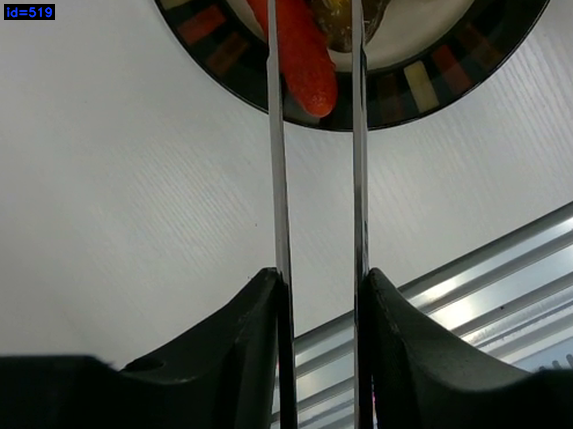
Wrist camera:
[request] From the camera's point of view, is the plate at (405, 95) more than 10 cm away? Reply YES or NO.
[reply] YES
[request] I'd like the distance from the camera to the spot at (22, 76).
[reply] Close to 29.6 cm.
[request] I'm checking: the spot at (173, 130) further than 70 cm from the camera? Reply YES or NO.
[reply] NO
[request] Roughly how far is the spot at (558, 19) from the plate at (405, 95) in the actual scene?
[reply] It's about 10.0 cm.
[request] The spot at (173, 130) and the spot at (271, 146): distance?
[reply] I'd say 6.5 cm.
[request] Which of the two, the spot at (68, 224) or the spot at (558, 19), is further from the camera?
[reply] The spot at (68, 224), by depth.
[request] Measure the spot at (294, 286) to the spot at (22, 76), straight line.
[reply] ~22.3 cm
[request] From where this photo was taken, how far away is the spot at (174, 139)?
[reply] I'd say 29.9 cm.
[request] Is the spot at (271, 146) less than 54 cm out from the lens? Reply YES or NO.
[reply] YES
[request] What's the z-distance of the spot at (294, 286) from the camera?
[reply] 32.7 cm from the camera.
